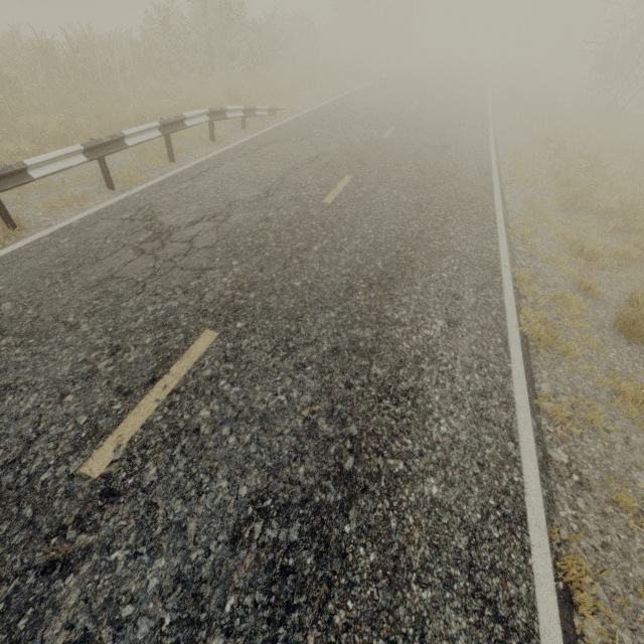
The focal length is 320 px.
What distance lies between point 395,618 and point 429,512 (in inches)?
30.2

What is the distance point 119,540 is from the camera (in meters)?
2.31

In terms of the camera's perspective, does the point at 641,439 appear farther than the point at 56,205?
No

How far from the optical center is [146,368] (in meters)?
3.36

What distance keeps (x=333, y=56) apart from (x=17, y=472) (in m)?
34.5

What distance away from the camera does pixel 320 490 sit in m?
2.71

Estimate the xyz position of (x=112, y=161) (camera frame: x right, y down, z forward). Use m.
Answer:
(-5.09, -3.90, 7.82)

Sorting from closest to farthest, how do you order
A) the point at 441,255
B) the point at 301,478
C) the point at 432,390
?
the point at 301,478, the point at 432,390, the point at 441,255

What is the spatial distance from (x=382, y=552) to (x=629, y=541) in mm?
2361

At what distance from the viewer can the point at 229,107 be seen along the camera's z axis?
940cm

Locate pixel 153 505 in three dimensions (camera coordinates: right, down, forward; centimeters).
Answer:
(-130, 142, 248)

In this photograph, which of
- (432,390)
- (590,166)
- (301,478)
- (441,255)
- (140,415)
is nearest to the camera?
(301,478)

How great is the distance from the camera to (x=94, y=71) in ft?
37.8

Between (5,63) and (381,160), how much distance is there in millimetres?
13055

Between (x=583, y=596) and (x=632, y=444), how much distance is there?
6.69 feet

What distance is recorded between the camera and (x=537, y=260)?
6.43 metres

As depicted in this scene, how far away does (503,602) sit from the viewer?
236 centimetres

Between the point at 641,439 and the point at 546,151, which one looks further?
the point at 546,151

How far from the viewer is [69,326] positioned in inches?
145

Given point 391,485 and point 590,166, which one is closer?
point 391,485

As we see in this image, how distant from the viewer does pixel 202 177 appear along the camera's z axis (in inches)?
282

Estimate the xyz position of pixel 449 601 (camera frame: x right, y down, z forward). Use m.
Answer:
(0.91, 2.01, 2.31)

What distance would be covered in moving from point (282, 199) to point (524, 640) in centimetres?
678
